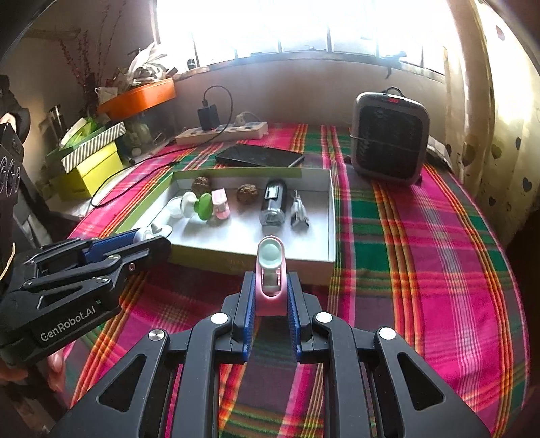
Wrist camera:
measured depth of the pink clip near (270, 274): 11 centimetres
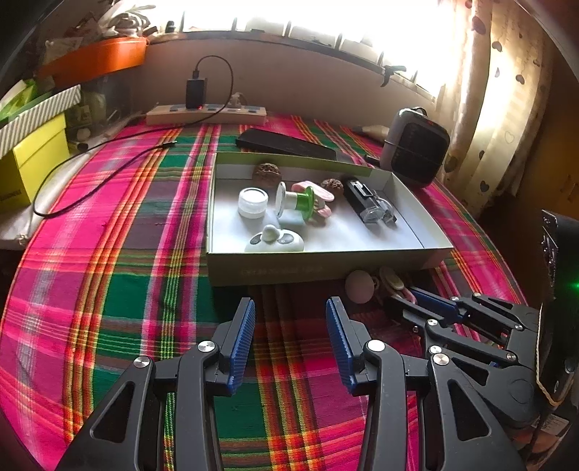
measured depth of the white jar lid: 20 centimetres
